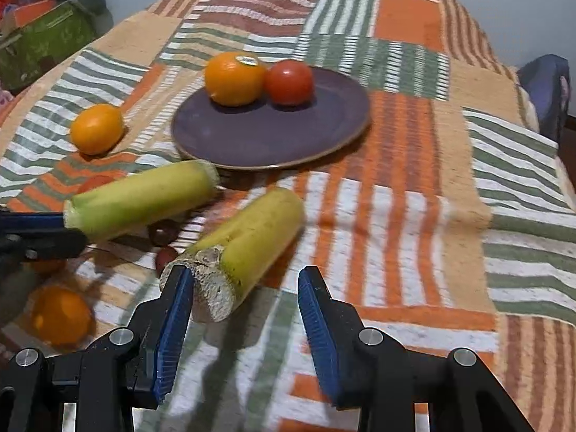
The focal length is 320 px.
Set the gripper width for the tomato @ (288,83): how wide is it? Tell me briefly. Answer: The real-world width of the tomato @ (288,83) is close to 4.8 centimeters.
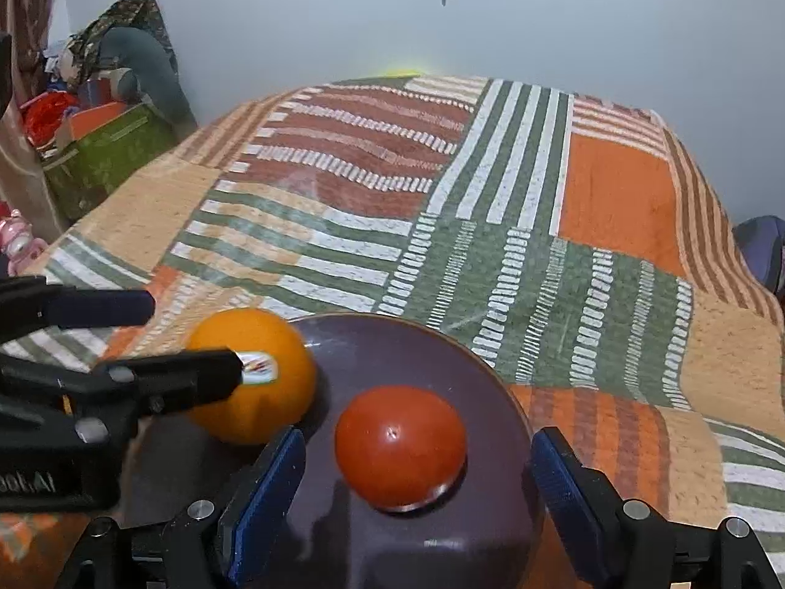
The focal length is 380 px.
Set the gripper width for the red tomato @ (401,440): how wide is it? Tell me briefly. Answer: The real-world width of the red tomato @ (401,440) is close to 5.0 centimeters.
